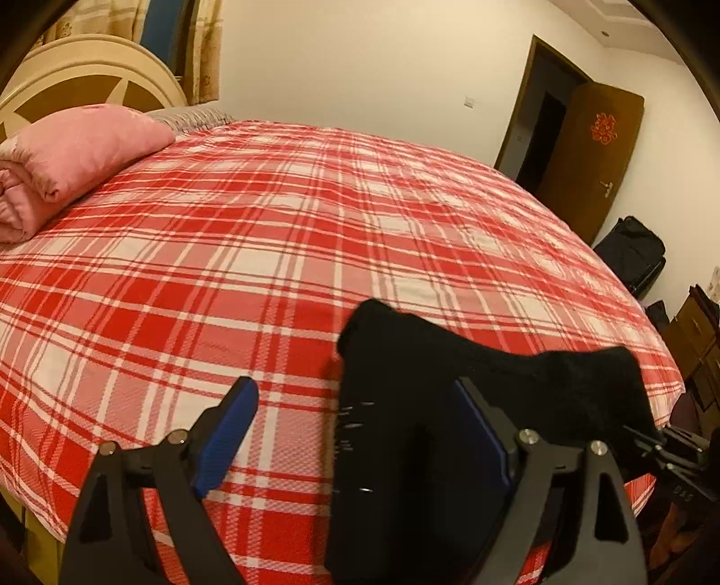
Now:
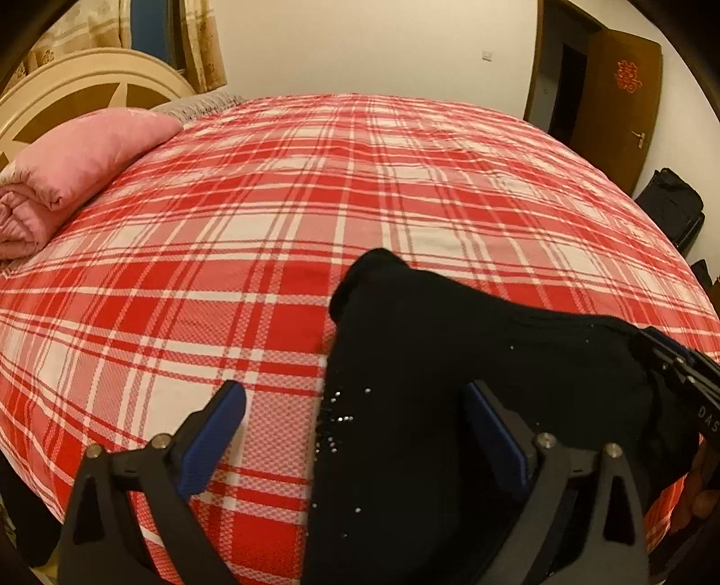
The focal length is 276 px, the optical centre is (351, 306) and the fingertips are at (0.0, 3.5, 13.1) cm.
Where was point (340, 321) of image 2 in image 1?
[345, 357]
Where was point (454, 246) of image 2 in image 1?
[430, 296]
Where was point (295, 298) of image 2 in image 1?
[307, 333]
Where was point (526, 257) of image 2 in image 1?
[489, 307]
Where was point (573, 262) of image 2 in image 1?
[529, 310]
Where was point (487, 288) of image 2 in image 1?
[457, 332]
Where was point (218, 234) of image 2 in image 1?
[228, 265]
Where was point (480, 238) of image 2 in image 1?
[451, 290]
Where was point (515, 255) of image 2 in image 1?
[480, 306]
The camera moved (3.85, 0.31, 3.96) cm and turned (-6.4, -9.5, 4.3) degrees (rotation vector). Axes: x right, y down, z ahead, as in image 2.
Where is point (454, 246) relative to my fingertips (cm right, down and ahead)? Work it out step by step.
Same point in image 1: (430, 296)
Lens distortion: too large to triangulate
Estimated depth ≈ 22.6 cm
Right of the camera ≈ 9.0 cm
Down from the camera ≈ -5.3 cm
From the fingertips = (right, down, depth) - fingertips = (9.0, -5.3, 22.6) - (0.0, 3.5, 13.1) = (9.0, -8.8, 9.5) cm
Between the fingers? no
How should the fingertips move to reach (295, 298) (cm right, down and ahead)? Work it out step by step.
Same point in image 1: (307, 333)
Lens distortion: small
With the camera's turn undone = (307, 333) rotated by (6.4, 9.5, -4.3) degrees = (354, 303)
Shift in x = 354 - 295 = 59 px
Pixels from centre = 354 - 351 = 3 px
Depth = (focal length * move right - pixels from centre * move ahead) / shift = (276 * 3.85 - 3 * 3.96) / 59 = (1062.6 - 11.88) / 59 = 1050.72 / 59 = 17.8 cm
Right of the camera = (x - centre x) * depth / focal length = (295 - 351) * 17.8 / 276 = -3.6 cm
Down from the camera = (y - centre y) * depth / focal length = (298 - 306) * 17.8 / 276 = -0.5 cm
From the fingertips = (right, down, depth) - fingertips = (-3.6, -0.5, 17.8) - (0.0, 3.5, 13.1) = (-3.6, -4.0, 4.7) cm
Between the fingers? no
